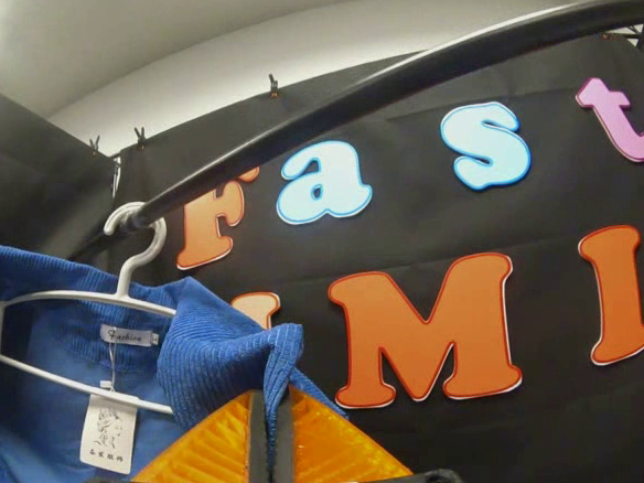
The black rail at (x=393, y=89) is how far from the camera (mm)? It's roughly 148 millimeters from the lens.
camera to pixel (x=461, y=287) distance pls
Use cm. Pixel (x=461, y=287) sits about 65.1 centimeters away.
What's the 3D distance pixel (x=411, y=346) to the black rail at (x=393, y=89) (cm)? Just about 60.3 centimeters.
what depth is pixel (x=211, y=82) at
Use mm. 1322 millimeters from the camera.
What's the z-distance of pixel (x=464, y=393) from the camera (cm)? Depth: 58.2 centimeters.
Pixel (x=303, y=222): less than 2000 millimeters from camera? yes
